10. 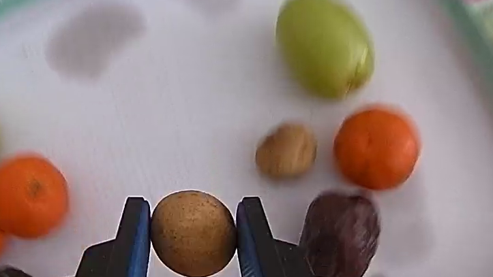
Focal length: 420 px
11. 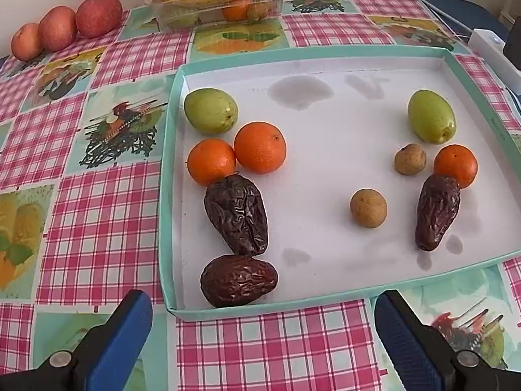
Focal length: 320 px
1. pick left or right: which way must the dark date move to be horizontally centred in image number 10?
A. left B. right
A
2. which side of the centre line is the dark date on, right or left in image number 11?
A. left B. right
B
